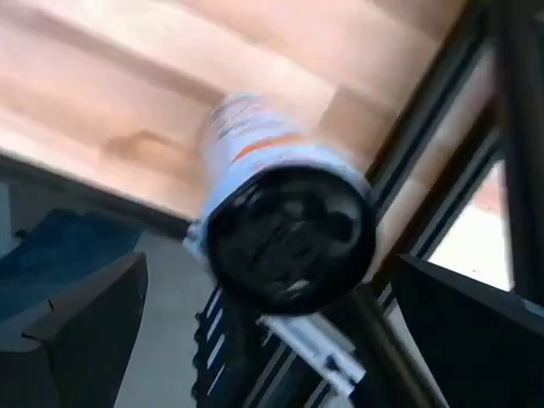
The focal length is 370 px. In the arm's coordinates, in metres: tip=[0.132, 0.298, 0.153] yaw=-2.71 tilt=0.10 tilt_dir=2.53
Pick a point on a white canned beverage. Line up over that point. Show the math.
White canned beverage: pixel (280, 237)
Going straight down, the gripper lands at: (273, 243)
Offset right in the picture ≈ 0.002 m
Offset up in the picture ≈ 0.002 m
Picture right, in the arm's axes = (cos(yaw), sin(yaw)) = (cos(-2.71), sin(-2.71)) = (-0.908, -0.418)
Picture up, in the arm's axes = (-sin(yaw), cos(yaw)) = (0.418, -0.908)
Move = offset right × picture right + offset up × picture up = 0.002 × (-0.908, -0.418) + 0.002 × (0.418, -0.908) = (-0.001, -0.003) m
Target = tip + move = (0.132, 0.298) + (-0.001, -0.003) = (0.131, 0.295) m
Distance to move = √((-0.001)² + (-0.003)²) = 0.003 m
Lined up before the move (within 0.02 m)? 0.003 < 0.02, so yes
